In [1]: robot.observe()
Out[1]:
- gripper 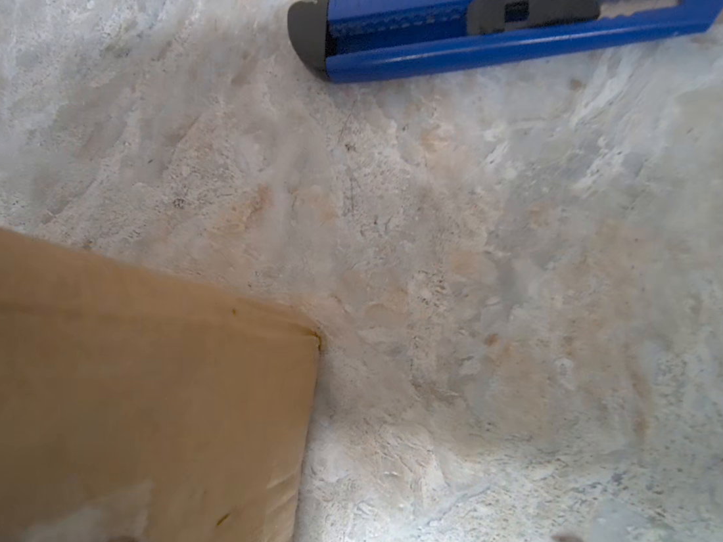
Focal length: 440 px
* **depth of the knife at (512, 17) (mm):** 175
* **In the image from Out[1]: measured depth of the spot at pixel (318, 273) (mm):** 193
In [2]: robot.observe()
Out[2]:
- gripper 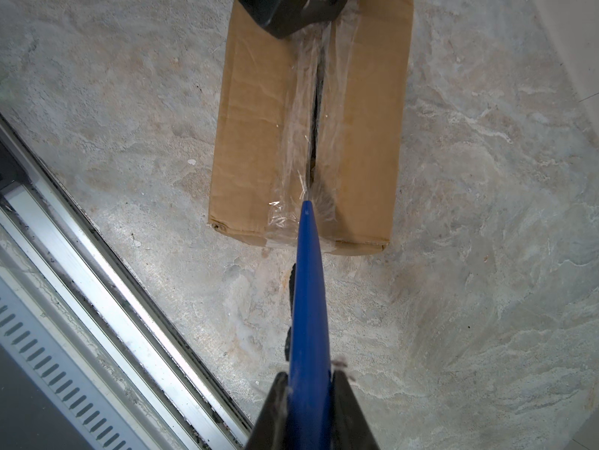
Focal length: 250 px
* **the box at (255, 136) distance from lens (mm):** 171
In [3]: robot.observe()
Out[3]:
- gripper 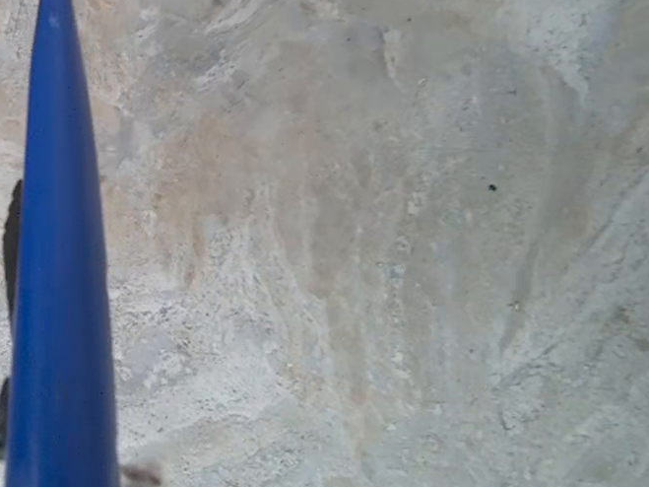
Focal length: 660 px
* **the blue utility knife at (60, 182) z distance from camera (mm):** 93
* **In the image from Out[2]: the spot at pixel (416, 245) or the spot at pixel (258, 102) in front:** spot at pixel (258, 102)
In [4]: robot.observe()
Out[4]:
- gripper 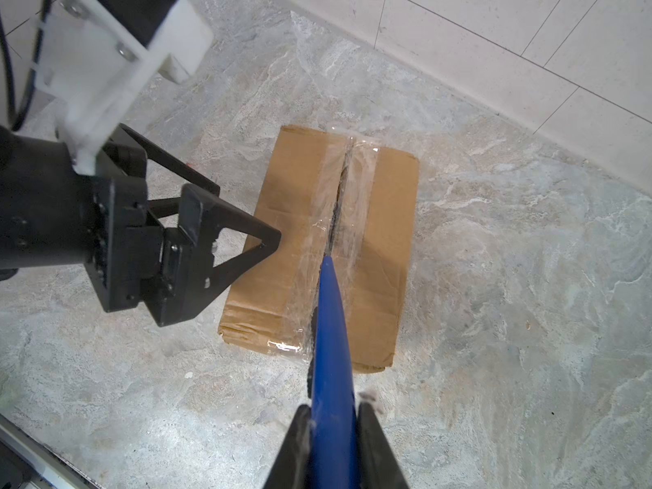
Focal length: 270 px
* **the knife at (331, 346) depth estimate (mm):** 91
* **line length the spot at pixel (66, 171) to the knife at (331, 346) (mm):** 137
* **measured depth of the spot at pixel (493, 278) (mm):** 387
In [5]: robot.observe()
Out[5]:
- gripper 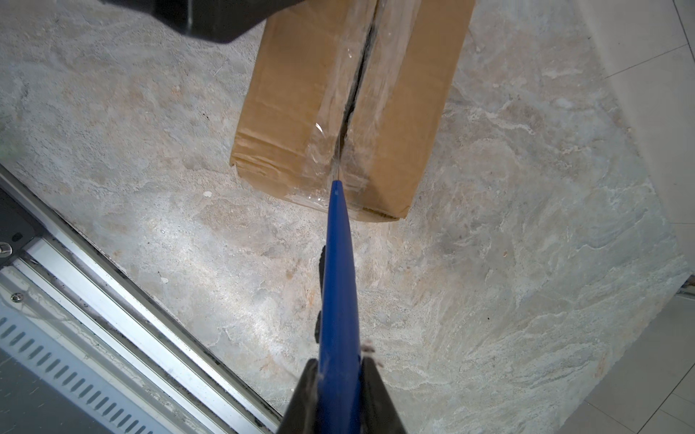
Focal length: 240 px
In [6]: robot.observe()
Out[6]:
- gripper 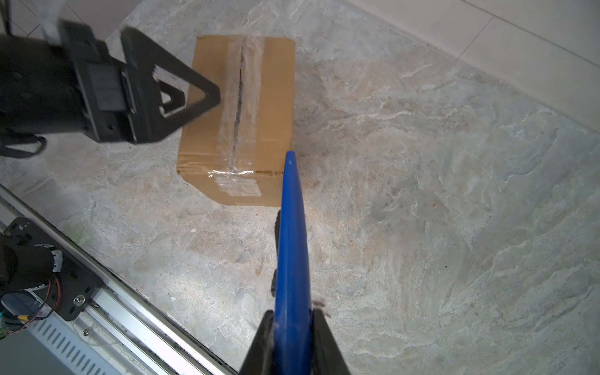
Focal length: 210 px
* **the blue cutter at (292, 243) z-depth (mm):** 92
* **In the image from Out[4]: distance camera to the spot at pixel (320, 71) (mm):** 503
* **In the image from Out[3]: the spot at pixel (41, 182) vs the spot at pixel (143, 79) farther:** spot at pixel (143, 79)
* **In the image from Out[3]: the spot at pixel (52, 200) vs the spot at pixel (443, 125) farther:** spot at pixel (443, 125)
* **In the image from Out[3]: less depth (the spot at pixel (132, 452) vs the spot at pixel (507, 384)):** spot at pixel (132, 452)
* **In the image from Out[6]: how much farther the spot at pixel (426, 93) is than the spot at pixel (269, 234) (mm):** 61
